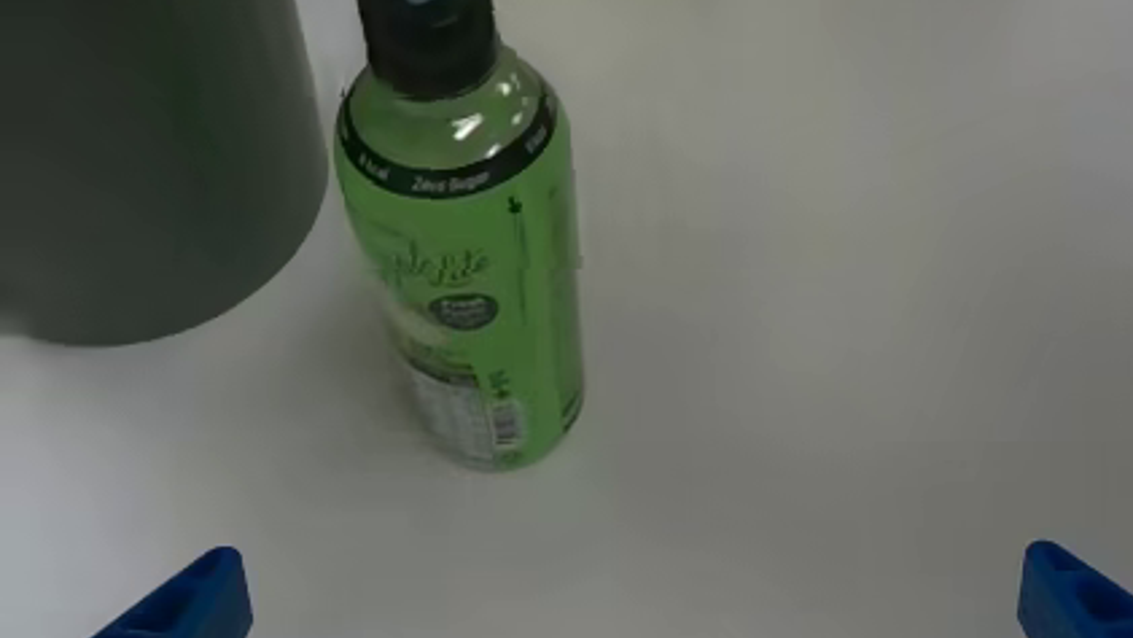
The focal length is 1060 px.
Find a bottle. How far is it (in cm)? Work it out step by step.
Position in the image: (458, 176)
Endpoints: (348, 213), (571, 198)
Span in pixels = sqrt((571 - 348)^2 + (213 - 198)^2) = 224 px
True span ≈ 5.9 cm
Distance from the camera = focal length * true span / span in pixels = 1060 * 5.9 / 224 = 27.9 cm
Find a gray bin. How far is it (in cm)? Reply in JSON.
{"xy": [160, 122], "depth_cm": 34.0}
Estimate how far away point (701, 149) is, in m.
0.48
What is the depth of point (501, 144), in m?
0.26
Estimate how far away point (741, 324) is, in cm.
43.1
